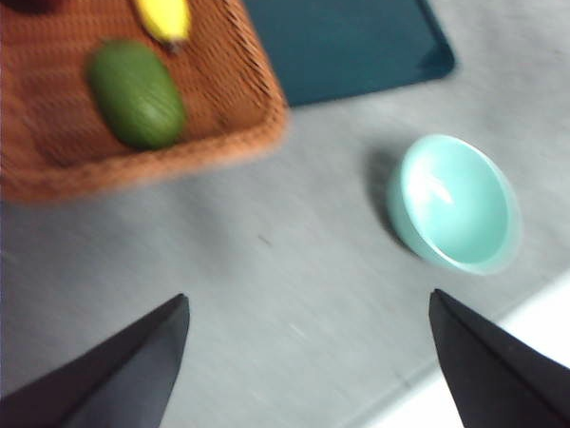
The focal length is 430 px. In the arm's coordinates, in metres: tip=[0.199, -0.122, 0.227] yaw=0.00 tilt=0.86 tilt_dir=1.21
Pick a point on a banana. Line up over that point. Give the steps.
Banana: at (160, 3)
Where the gripper would land: (200, 361)
Offset right in the picture ≈ -0.063 m
Offset up in the picture ≈ 0.248 m
Picture right, in the arm's axes = (cos(yaw), sin(yaw)) = (cos(0.00), sin(0.00)) = (1.000, 0.000)
Picture up, in the arm's axes = (-sin(yaw), cos(yaw)) = (0.000, 1.000)
Move = offset right · picture right + offset up · picture up = -0.063 · (1.000, 0.000) + 0.248 · (0.000, 1.000) = (-0.063, 0.248) m
Target = tip + move = (0.199, -0.122) + (-0.063, 0.248) = (0.136, 0.126) m
Length of the move = √((-0.063)² + 0.248²) = 0.256 m
Lined up already (within 0.02 m)? 0.256 ≥ 0.02, so no
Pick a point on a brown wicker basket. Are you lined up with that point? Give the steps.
Brown wicker basket: at (256, 86)
Where the gripper would land: (200, 361)
Offset right in the picture ≈ 0.013 m
Offset up in the picture ≈ 0.191 m
Picture right, in the arm's axes = (cos(yaw), sin(yaw)) = (cos(0.00), sin(0.00)) = (1.000, 0.000)
Picture up, in the arm's axes = (-sin(yaw), cos(yaw)) = (0.000, 1.000)
Move = offset right · picture right + offset up · picture up = 0.013 · (1.000, 0.000) + 0.191 · (0.000, 1.000) = (0.013, 0.191) m
Target = tip + move = (0.199, -0.122) + (0.013, 0.191) = (0.212, 0.069) m
Length of the move = √(0.013² + 0.191²) = 0.191 m
Lined up (within 0.02 m)? 0.191 ≥ 0.02, so no
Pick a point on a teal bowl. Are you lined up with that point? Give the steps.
Teal bowl: at (454, 203)
Where the gripper would land: (200, 361)
Offset right in the picture ≈ 0.237 m
Offset up in the picture ≈ 0.154 m
Picture right, in the arm's axes = (cos(yaw), sin(yaw)) = (cos(0.00), sin(0.00)) = (1.000, 0.000)
Picture up, in the arm's axes = (-sin(yaw), cos(yaw)) = (0.000, 1.000)
Move = offset right · picture right + offset up · picture up = 0.237 · (1.000, 0.000) + 0.154 · (0.000, 1.000) = (0.237, 0.154) m
Target = tip + move = (0.199, -0.122) + (0.237, 0.154) = (0.436, 0.032) m
Length of the move = √(0.237² + 0.154²) = 0.283 m
Lined up (within 0.02 m)? 0.283 ≥ 0.02, so no
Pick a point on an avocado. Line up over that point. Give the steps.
Avocado: at (138, 93)
Where the gripper would land: (200, 361)
Offset right in the picture ≈ -0.066 m
Offset up in the picture ≈ 0.154 m
Picture right, in the arm's axes = (cos(yaw), sin(yaw)) = (cos(0.00), sin(0.00)) = (1.000, 0.000)
Picture up, in the arm's axes = (-sin(yaw), cos(yaw)) = (0.000, 1.000)
Move = offset right · picture right + offset up · picture up = -0.066 · (1.000, 0.000) + 0.154 · (0.000, 1.000) = (-0.066, 0.154) m
Target = tip + move = (0.199, -0.122) + (-0.066, 0.154) = (0.133, 0.032) m
Length of the move = √((-0.066)² + 0.154²) = 0.168 m
Lined up already (within 0.02 m)? 0.168 ≥ 0.02, so no
